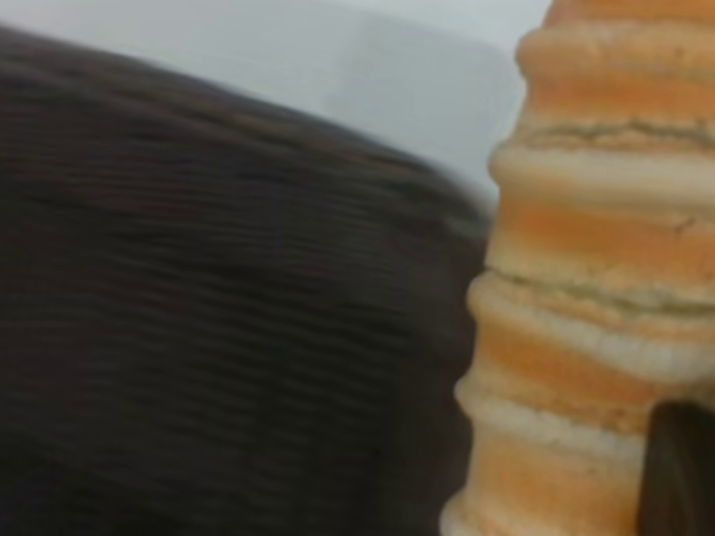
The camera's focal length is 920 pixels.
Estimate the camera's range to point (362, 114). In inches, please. 13.9
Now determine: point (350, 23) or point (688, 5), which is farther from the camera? point (350, 23)
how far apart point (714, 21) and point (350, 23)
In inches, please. 9.3
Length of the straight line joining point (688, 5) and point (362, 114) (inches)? 8.5
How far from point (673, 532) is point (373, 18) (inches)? 11.2
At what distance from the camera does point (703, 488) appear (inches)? 4.0
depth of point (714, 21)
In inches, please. 5.6
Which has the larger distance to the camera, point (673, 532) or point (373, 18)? point (373, 18)
